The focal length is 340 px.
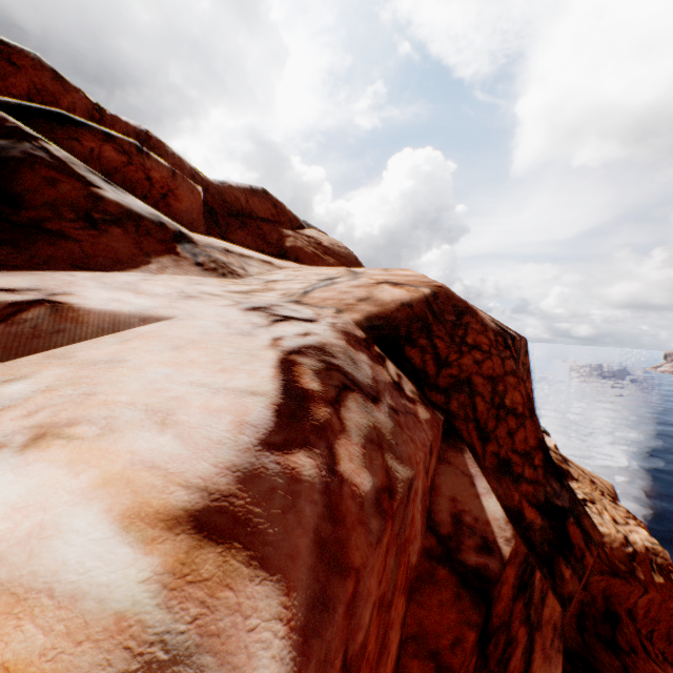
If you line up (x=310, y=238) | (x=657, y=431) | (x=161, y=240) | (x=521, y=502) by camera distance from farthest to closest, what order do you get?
1. (x=657, y=431)
2. (x=310, y=238)
3. (x=161, y=240)
4. (x=521, y=502)

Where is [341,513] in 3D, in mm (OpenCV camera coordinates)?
(28, 1043, 1981)

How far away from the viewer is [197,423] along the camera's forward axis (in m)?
2.29

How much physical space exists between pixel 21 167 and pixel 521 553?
35.5ft

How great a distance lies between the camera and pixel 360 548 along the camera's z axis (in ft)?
6.14

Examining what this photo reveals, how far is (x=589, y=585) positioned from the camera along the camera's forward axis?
9.48 meters

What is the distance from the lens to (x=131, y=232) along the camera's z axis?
25.4ft

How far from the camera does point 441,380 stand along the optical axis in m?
5.52

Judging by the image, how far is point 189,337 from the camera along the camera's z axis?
397 centimetres

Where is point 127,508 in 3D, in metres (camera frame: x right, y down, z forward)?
(-1.00, 0.82, 1.61)

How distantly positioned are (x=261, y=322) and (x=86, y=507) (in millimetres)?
3451

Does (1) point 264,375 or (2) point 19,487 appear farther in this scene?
(1) point 264,375

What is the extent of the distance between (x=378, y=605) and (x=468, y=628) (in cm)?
147

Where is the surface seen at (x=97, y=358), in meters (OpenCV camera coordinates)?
(-2.50, 0.22, 3.51)

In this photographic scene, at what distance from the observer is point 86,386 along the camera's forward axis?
2740mm

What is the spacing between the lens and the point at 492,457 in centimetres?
514

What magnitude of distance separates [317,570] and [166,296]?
17.0ft

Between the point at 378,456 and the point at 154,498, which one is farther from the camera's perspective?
the point at 378,456

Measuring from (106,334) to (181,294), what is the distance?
1689 mm

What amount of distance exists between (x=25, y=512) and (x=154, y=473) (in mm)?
515

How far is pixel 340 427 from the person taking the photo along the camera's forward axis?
2723mm

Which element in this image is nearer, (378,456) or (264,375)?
(378,456)

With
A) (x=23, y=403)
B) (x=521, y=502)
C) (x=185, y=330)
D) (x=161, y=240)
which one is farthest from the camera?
(x=161, y=240)
